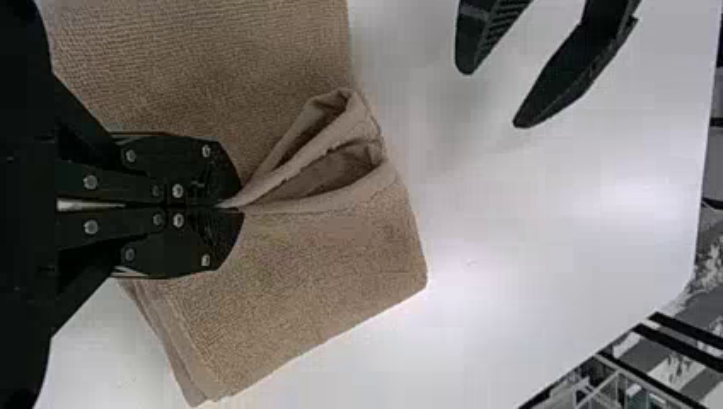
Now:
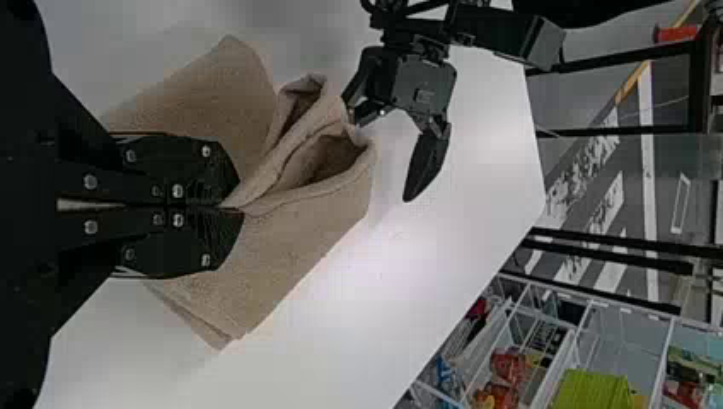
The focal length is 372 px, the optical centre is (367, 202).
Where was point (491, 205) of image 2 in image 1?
[614, 263]
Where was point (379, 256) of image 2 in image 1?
[444, 284]
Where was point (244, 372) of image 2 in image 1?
hidden
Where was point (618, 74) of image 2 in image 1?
out of view
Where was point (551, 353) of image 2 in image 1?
out of view
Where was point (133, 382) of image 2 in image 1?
[72, 347]
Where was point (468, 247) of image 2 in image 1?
[566, 309]
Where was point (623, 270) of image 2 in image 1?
out of view
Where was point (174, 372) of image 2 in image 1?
[130, 351]
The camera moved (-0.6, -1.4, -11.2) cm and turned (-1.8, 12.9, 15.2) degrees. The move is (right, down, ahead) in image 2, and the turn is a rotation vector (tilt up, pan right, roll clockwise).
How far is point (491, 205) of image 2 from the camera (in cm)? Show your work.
In image 1: (614, 263)
Lens distortion: small
Without the rotation = (614, 263) rotated by (1.8, -12.9, -15.2) degrees = (513, 196)
Disparity in x = 513 − 491 = 22 px
Pixels from centre = 513 − 367 = 146 px
Depth = (focal length × move right − pixels from centre × move ahead) ÷ disparity = (372 × (-0.6) − 146 × (-11.2)) ÷ 22 = (-223.2 − (-1635.2)) ÷ 22 = 1412 ÷ 22 = 64.2 cm
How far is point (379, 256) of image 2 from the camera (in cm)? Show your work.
In image 1: (444, 284)
Lens distortion: small
Without the rotation = (444, 284) rotated by (1.8, -12.9, -15.2) degrees = (377, 259)
Disparity in y = 259 − 256 = 3 px, too small to triangulate
Depth by eye ≈ 46.6 cm
